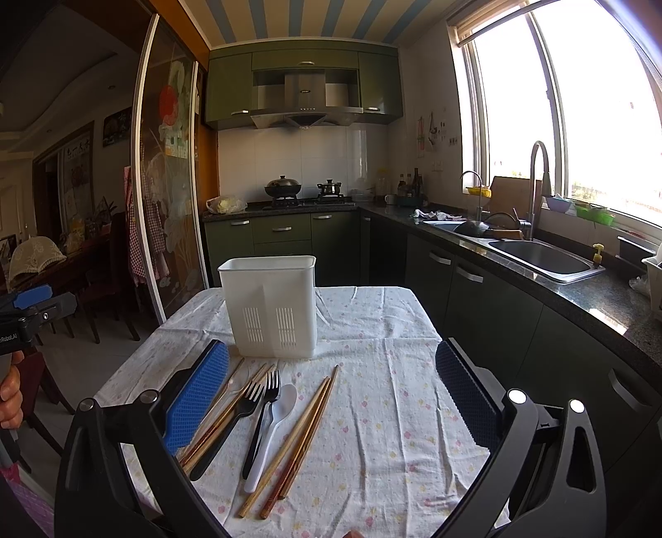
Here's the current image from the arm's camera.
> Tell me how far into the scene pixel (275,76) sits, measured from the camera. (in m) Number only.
1.8
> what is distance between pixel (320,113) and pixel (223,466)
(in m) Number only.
2.2
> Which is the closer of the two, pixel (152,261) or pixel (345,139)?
pixel (152,261)
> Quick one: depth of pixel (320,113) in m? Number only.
1.8
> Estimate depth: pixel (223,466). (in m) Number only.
0.2
